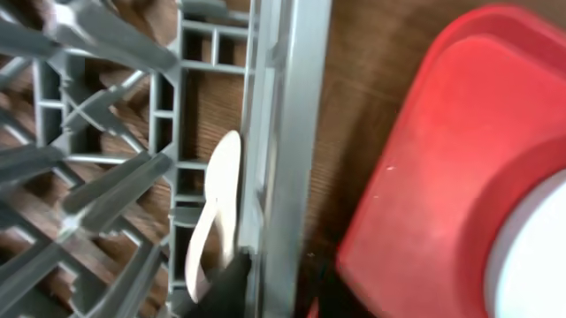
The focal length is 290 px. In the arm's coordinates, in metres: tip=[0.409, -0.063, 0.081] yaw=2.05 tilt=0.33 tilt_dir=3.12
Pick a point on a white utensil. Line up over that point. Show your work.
White utensil: pixel (221, 191)
Spot straight below the gripper: (280, 261)
Error right in the picture ≈ -0.020 m
Error up in the picture ≈ 0.015 m
Picture right, in the arm's axes = (cos(yaw), sin(yaw)) = (cos(2.05), sin(2.05)) = (-0.461, 0.887)
Picture up, in the arm's axes = (-sin(yaw), cos(yaw)) = (-0.887, -0.461)
Move = error right * picture right + error up * picture up = -0.020 * (-0.461, 0.887) + 0.015 * (-0.887, -0.461) = (-0.004, -0.025) m
Goal = tip + move = (0.409, -0.063) + (-0.004, -0.025) = (0.405, -0.088) m
Length of the move = sqrt((-0.004)^2 + (-0.025)^2) = 0.025 m
Lined up before moving (within 0.02 m)? 0.025 >= 0.02, so no
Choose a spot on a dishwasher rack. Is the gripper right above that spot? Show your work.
Dishwasher rack: pixel (293, 105)
Spot straight below the gripper: (280, 261)
Error right in the picture ≈ -0.003 m
Error up in the picture ≈ 0.050 m
Picture right, in the arm's axes = (cos(yaw), sin(yaw)) = (cos(2.05), sin(2.05)) = (-0.461, 0.887)
Picture up, in the arm's axes = (-sin(yaw), cos(yaw)) = (-0.887, -0.461)
Move = error right * picture right + error up * picture up = -0.003 * (-0.461, 0.887) + 0.050 * (-0.887, -0.461) = (-0.043, -0.026) m
Goal = tip + move = (0.409, -0.063) + (-0.043, -0.026) = (0.366, -0.089) m
Length of the move = sqrt((-0.043)^2 + (-0.026)^2) = 0.050 m
Lined up (within 0.02 m)? 0.050 >= 0.02, so no
